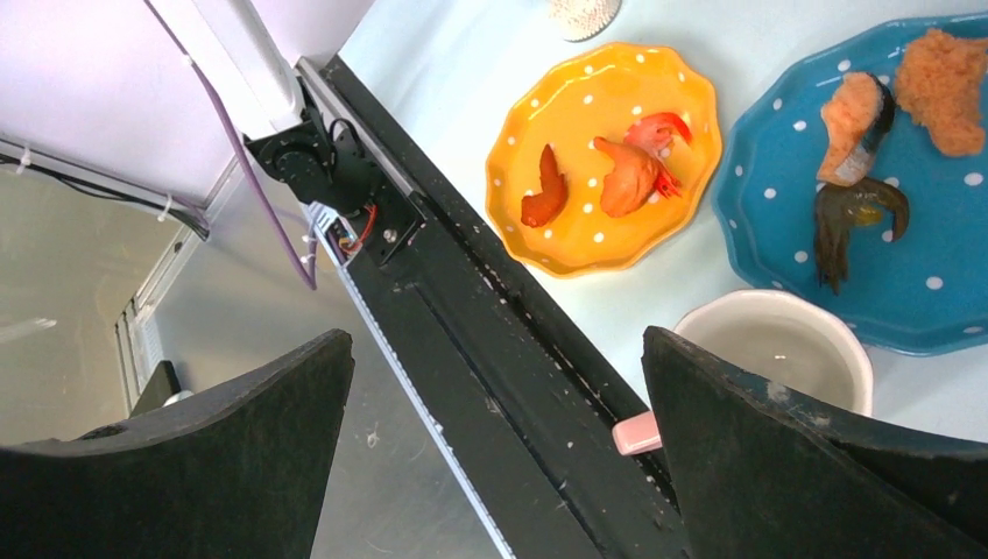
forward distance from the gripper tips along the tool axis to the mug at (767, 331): 5.3 centimetres.
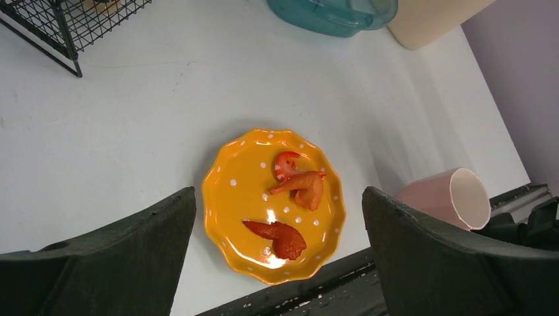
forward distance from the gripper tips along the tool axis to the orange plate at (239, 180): 12.9 centimetres.
